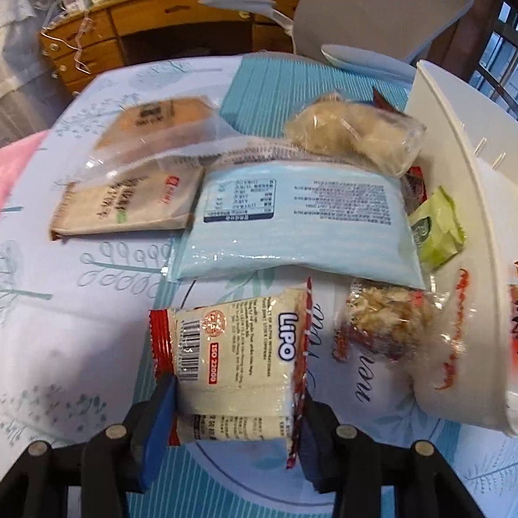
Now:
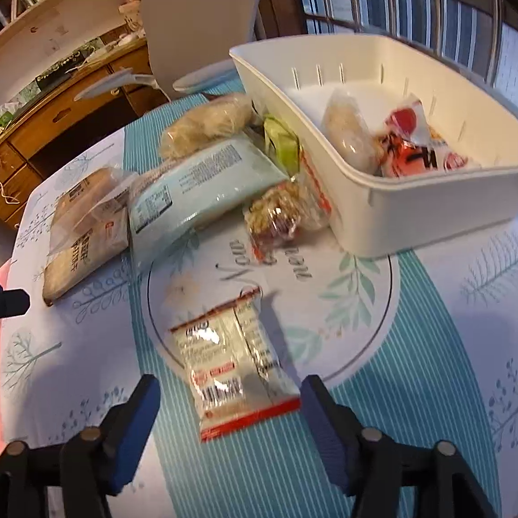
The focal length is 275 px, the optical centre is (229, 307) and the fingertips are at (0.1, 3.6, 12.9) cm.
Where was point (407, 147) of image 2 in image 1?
out of view
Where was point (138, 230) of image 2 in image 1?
[208, 219]
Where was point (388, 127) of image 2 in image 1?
out of view
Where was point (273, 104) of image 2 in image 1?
[452, 175]
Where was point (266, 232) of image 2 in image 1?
[366, 336]
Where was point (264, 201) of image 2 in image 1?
[387, 300]
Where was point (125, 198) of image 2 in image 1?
[210, 160]
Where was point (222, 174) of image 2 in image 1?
[356, 226]
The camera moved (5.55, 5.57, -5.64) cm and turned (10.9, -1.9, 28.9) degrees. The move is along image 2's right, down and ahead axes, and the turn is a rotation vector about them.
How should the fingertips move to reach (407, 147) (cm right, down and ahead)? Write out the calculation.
Same point in image 1: out of view, so can't triangulate
Depth by eye: about 13.4 cm
Right of the camera: about 12.0 cm
Down from the camera: about -10.9 cm
From the fingertips = (right, down, depth) - fingertips = (12.0, -10.9, 13.4) - (0.1, 3.6, 12.9) = (11.9, -14.5, 0.5) cm
Is that point where the fingertips would close? no
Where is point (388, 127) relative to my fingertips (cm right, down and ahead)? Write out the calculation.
Same point in image 1: out of view, so can't triangulate
Depth by eye: about 14.4 cm
Right of the camera: about 11.6 cm
Down from the camera: about -13.2 cm
From the fingertips = (right, down, depth) - fingertips = (11.6, -13.2, 14.4) - (0.1, 3.6, 12.9) = (11.5, -16.8, 1.5) cm
Is that point where the fingertips would close? no
